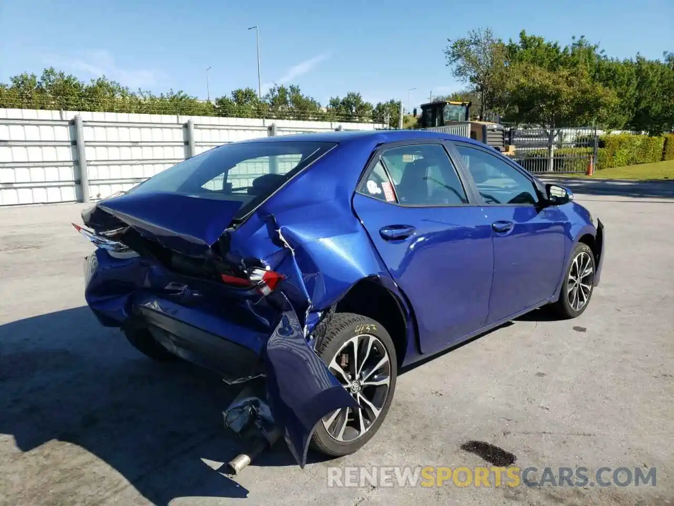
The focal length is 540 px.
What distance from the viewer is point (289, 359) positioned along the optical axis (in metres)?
2.35

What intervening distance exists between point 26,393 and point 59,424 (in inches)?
21.6

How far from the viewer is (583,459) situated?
2.75 metres

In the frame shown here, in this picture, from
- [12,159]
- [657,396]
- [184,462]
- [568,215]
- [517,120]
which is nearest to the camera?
[184,462]

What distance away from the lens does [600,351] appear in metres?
4.15

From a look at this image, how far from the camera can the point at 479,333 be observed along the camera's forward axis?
12.8 ft

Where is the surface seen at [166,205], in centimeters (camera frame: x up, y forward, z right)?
(25, 280, -89)

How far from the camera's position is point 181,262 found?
2.76m

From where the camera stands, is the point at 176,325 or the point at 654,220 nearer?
the point at 176,325

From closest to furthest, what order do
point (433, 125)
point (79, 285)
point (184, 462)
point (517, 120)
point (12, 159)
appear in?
point (184, 462) < point (79, 285) < point (12, 159) < point (433, 125) < point (517, 120)

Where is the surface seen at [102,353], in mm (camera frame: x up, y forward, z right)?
(-773, 4125, -1795)

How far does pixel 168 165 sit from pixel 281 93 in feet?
118

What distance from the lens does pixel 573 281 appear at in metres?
4.82

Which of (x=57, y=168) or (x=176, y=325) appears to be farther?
(x=57, y=168)

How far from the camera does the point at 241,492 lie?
8.24 ft

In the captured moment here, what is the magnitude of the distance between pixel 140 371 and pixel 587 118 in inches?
1212

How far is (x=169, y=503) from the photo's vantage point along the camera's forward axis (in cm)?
244

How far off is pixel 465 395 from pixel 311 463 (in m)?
1.19

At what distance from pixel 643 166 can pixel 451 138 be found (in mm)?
29974

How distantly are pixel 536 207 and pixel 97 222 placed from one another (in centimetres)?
314

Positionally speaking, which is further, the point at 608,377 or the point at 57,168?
the point at 57,168

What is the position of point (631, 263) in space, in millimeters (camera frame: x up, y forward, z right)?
(-136, 7137, 3902)

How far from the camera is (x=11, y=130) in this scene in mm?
13289
